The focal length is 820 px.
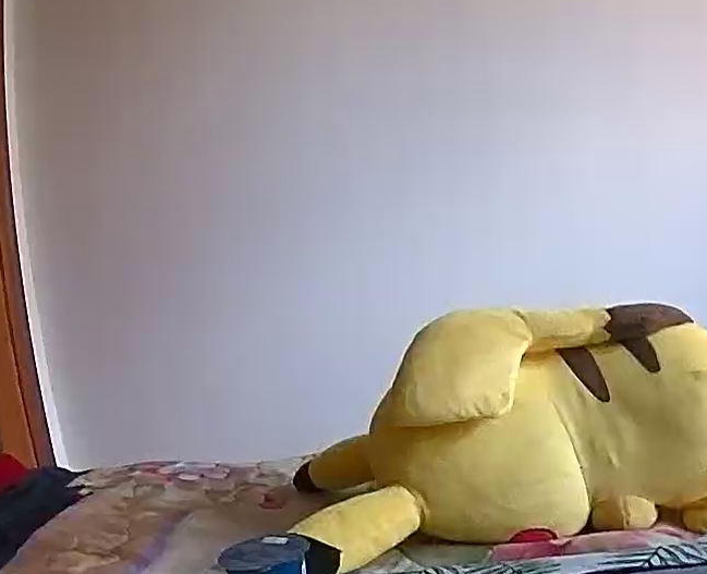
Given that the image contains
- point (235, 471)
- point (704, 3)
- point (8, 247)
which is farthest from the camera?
point (8, 247)

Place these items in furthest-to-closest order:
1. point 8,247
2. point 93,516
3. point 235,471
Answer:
point 8,247 > point 235,471 > point 93,516

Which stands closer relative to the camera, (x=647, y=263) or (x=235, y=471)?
(x=235, y=471)

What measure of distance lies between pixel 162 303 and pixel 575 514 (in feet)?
4.582

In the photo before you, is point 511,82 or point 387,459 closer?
point 387,459

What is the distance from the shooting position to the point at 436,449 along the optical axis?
72.7cm

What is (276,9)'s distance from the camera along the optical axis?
6.028 feet

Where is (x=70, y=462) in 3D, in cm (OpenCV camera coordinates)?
(-75.8, 41.5, 201.8)

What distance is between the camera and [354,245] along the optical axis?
1.835m

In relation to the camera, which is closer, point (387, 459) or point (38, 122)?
point (387, 459)

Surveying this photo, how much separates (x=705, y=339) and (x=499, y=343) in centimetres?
21.1

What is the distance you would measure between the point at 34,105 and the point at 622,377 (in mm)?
1744

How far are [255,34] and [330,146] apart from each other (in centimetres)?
33.9

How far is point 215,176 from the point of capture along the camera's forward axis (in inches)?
74.26

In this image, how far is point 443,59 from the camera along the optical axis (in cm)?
177.0

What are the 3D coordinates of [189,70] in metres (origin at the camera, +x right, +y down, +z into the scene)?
(-0.405, -0.530, 1.884)

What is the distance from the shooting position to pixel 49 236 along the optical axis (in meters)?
1.981

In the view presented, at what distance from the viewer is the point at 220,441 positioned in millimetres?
1931

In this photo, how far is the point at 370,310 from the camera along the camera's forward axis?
183.7 cm

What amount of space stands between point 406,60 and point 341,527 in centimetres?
132.1

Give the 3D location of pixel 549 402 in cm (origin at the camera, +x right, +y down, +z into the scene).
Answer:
(18.5, 10.8, 74.6)

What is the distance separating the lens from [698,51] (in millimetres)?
1658

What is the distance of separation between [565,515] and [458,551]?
109 millimetres
